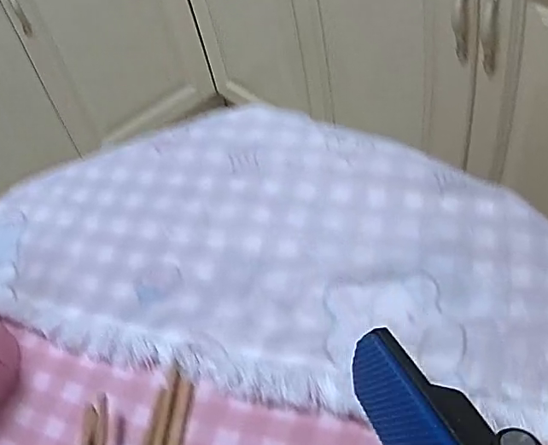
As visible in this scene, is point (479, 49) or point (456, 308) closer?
point (456, 308)

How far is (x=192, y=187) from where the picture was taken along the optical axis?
370 millimetres

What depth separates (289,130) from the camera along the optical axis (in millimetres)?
388

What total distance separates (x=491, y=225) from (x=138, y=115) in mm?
1193

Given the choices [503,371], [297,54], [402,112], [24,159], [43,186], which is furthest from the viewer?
[24,159]

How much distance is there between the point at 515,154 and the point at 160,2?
35.79 inches

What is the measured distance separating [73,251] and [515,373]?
0.291 metres

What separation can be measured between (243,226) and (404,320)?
12.0cm

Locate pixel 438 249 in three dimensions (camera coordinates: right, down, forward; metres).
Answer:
(0.100, 0.017, 0.307)

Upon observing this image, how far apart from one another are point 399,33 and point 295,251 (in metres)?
0.593

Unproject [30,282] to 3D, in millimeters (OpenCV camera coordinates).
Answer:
(-165, 43, 333)

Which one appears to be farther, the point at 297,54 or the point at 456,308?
the point at 297,54

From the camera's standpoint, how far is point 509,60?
64.8cm

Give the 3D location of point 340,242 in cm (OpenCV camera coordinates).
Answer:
(4.1, 1.2, 32.1)

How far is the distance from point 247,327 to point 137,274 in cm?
8.5

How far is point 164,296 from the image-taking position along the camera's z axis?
12.38 inches

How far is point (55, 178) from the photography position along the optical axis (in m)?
0.401

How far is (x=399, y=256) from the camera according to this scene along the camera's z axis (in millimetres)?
308

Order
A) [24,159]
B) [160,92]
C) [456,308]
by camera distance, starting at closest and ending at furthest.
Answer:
1. [456,308]
2. [24,159]
3. [160,92]

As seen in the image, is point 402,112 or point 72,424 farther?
point 402,112

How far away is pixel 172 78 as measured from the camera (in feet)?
4.485

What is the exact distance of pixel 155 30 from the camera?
124.2 cm

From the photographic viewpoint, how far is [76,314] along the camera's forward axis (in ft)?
1.021
